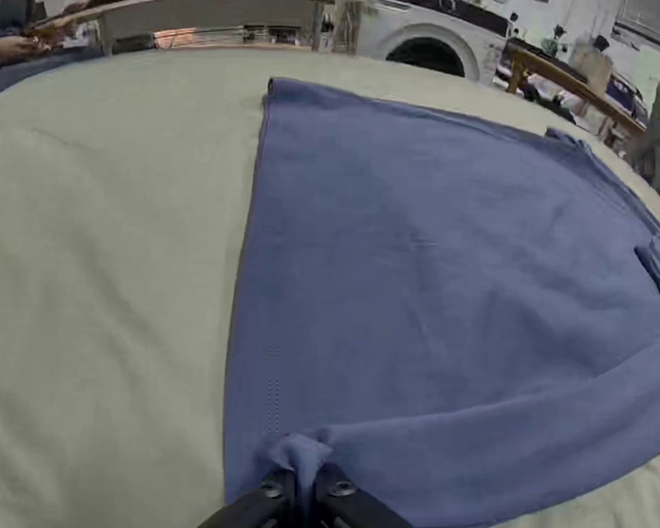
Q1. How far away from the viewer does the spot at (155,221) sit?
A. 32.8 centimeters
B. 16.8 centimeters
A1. B

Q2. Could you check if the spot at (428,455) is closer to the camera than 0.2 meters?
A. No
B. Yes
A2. B

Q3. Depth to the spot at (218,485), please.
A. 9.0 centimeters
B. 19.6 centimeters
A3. A

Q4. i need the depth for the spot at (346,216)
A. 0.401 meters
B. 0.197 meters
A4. B

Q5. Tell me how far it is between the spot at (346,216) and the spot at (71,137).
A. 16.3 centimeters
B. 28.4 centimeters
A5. B

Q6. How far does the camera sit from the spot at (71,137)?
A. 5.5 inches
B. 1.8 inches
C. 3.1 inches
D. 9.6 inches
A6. D

